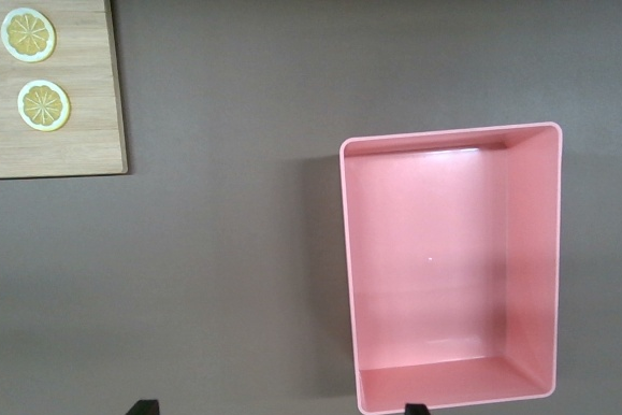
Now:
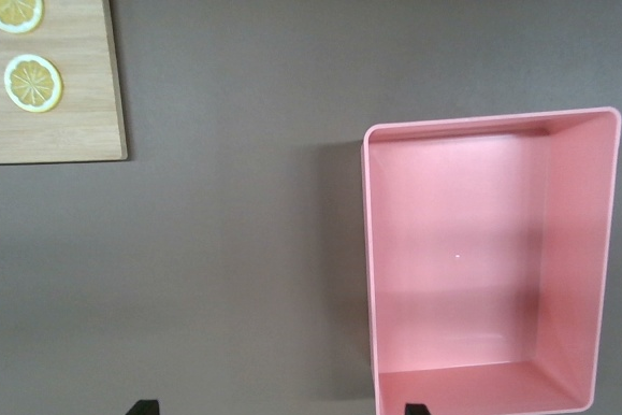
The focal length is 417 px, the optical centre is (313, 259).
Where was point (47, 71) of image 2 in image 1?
[57, 94]
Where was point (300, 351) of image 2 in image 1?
[287, 349]
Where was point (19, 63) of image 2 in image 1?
[32, 88]
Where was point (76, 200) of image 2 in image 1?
[79, 211]
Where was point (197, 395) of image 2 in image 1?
[189, 394]
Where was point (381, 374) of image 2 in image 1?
[362, 371]
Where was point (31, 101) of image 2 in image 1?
[41, 121]
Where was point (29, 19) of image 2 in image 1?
[42, 50]
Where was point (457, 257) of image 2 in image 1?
[429, 260]
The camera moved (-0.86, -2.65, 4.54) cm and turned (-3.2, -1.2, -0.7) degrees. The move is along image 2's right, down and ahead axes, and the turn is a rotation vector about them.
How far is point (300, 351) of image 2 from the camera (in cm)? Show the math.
Same point in image 1: (287, 349)
Lens distortion: small
Without the rotation = (287, 349) rotated by (3.2, 1.2, 0.7) degrees = (295, 325)
Shift in y = 325 − 351 = -26 px
Pixels from centre = 325 − 259 = 66 px
Depth = (focal length × move down − pixels from centre × move ahead) ÷ shift = (417 × (-2.65) − 66 × 4.54) ÷ (-26) = (-1105.05 − 299.64) ÷ (-26) = -1404.69 ÷ (-26) = 54.0 cm
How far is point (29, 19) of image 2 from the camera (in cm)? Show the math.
Same point in image 1: (42, 50)
Lens distortion: small
Without the rotation = (42, 50) rotated by (3.2, 1.2, 0.7) degrees = (49, 20)
Shift in x = 49 − 29 = 20 px
Pixels from centre = 49 − 313 = -264 px
Depth = (focal length × move right − pixels from centre × move ahead) ÷ shift = (417 × (-0.86) − (-264) × 4.54) ÷ 20 = (-358.62 − (-1198.56)) ÷ 20 = 839.94 ÷ 20 = 42.0 cm
